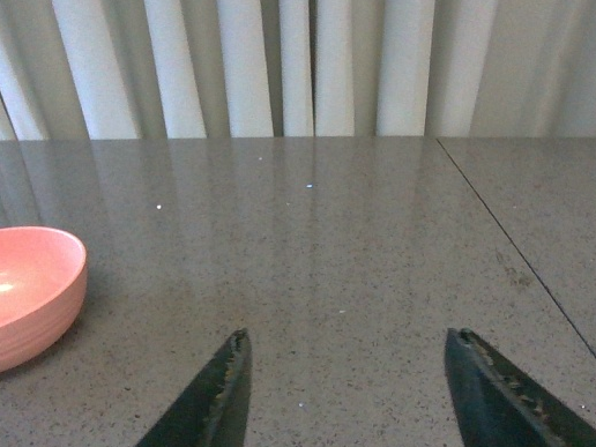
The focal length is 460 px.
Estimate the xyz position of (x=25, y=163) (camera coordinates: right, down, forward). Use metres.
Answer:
(-0.381, -0.084, 0.640)

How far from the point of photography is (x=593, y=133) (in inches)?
29.36

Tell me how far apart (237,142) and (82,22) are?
0.879 feet

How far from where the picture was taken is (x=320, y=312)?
35.3 centimetres

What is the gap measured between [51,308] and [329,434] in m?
0.185

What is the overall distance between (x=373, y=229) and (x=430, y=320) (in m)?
0.142

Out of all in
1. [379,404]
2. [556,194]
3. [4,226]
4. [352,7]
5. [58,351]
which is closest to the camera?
[379,404]

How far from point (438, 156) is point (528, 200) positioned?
153 millimetres

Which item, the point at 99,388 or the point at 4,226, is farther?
the point at 4,226

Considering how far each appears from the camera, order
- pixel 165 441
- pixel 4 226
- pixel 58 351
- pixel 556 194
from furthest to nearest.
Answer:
pixel 556 194
pixel 4 226
pixel 58 351
pixel 165 441

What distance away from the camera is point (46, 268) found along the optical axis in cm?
35.9

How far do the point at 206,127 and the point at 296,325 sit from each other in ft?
1.601

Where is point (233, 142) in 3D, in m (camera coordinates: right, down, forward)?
(-0.097, -0.121, 0.696)

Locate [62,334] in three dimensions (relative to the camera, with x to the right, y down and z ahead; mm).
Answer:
(-160, 76, 308)

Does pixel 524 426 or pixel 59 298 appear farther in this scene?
pixel 59 298

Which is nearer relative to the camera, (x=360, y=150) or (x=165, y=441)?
(x=165, y=441)

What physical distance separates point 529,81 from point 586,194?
0.857ft

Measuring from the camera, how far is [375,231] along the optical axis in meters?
0.461

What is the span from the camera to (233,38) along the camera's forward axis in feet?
2.154

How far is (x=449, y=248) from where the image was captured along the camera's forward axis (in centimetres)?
43.1

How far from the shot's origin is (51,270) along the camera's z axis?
35.7 cm

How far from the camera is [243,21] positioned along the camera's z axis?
2.111ft

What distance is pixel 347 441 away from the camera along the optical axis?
0.255 m
